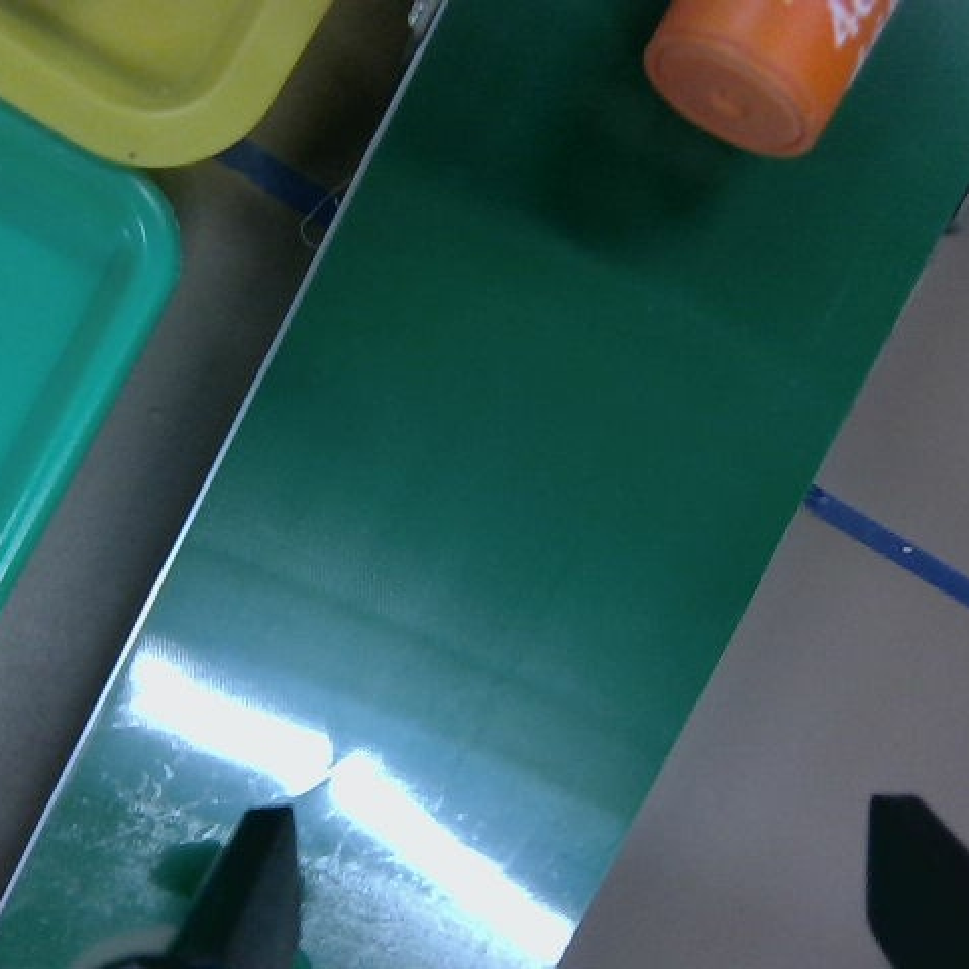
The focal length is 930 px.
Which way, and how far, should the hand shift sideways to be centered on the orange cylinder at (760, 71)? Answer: Right: 3.7cm
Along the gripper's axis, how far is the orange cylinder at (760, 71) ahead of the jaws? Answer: About 3.3cm
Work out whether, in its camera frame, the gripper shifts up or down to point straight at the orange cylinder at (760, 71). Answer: Up
